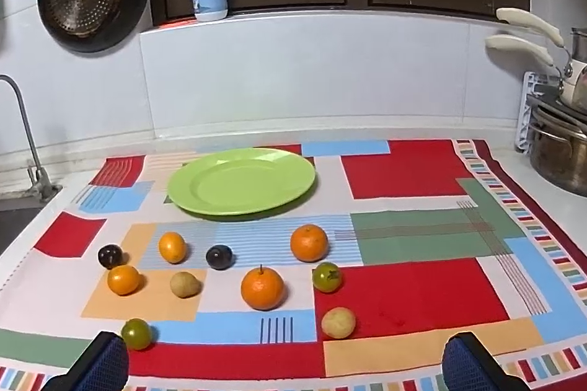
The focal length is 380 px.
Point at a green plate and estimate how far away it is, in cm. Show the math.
Position in the image: (242, 179)
Edges: (167, 191), (317, 173)
Span in the image = √((317 - 167)² + (191 - 173)²) = 151 px
Actual span ≈ 22.4 cm
Distance = focal length · actual span / span in the image = 380 · 22.4 / 151 = 56.4 cm
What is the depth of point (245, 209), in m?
0.50
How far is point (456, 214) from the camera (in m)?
0.48
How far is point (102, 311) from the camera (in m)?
0.36
